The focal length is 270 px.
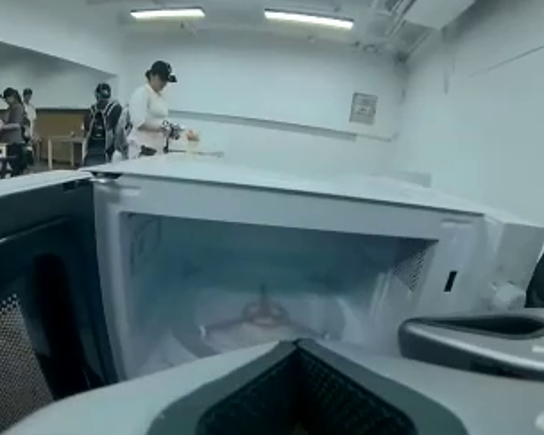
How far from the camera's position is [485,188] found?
1.999 metres

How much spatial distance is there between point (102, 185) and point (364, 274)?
1.121ft

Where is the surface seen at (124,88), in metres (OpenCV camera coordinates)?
(-2.840, -2.445, 4.545)

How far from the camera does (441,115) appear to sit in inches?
114.47

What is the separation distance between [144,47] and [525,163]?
5829mm

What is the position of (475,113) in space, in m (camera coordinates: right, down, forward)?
(2.030, -1.045, 2.206)

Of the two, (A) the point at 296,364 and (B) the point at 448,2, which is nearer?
(A) the point at 296,364

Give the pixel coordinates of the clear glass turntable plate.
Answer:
(258, 321)

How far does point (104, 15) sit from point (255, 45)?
2763mm

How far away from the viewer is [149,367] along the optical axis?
0.251m

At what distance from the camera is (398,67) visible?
13.467ft

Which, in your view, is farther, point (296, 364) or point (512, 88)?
point (512, 88)

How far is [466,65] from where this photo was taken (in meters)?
2.328

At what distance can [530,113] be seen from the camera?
1.459 m

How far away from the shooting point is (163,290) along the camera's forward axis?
1.209 ft

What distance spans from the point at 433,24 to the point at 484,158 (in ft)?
6.034

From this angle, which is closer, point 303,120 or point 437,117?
point 437,117

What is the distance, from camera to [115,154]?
7.536 feet
